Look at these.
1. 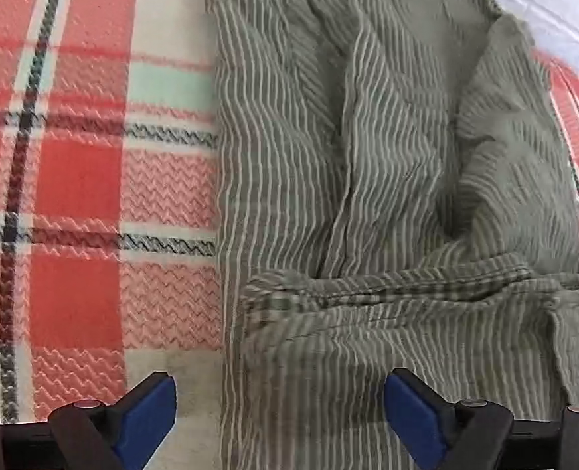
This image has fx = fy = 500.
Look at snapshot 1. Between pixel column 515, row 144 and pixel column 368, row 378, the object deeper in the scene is pixel column 515, row 144.
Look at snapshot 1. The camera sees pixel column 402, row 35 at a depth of 11 in.
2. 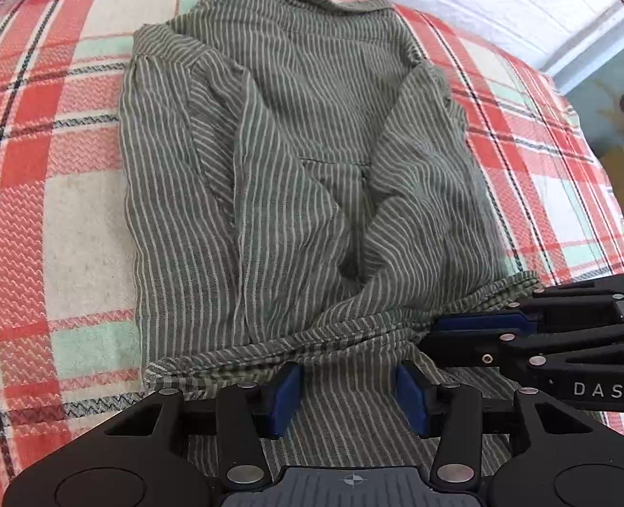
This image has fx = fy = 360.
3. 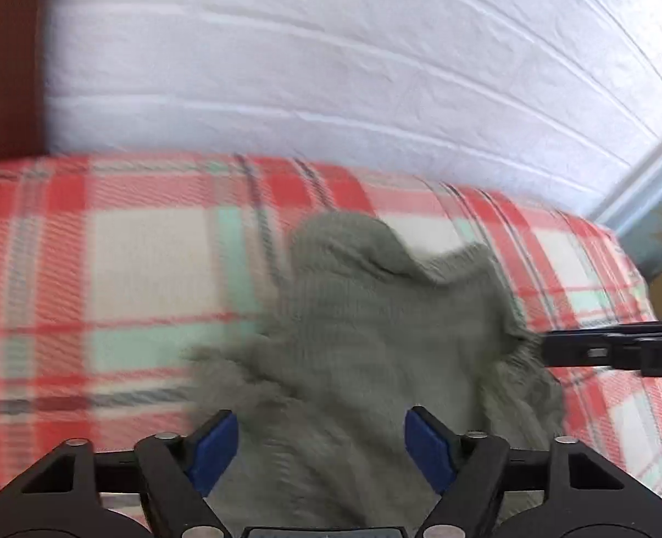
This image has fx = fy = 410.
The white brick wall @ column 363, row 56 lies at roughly 12 in from the camera.
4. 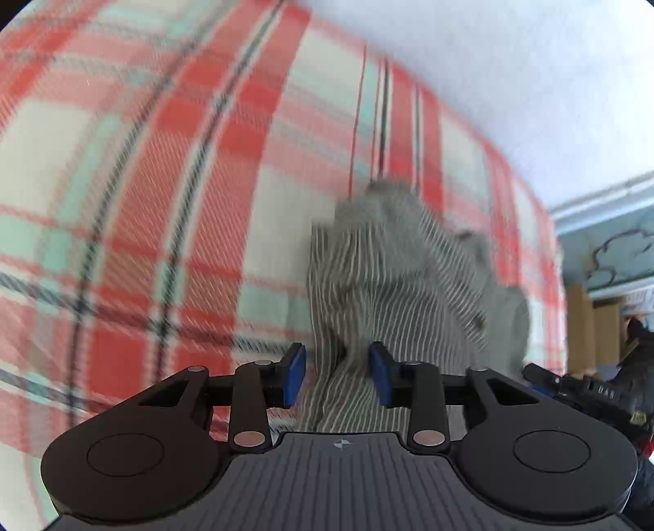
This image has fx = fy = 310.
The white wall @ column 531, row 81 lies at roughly 13 in from the camera.
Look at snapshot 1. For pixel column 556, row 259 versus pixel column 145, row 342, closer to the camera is pixel column 145, row 342.
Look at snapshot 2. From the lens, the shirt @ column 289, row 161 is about 7 in away.
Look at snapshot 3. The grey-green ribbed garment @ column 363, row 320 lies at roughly 8 in from the camera.
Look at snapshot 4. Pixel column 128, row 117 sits 5 in from the camera.
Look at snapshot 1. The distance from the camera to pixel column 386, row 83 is 9 in.
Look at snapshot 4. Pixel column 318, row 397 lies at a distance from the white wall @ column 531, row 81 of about 21 in.
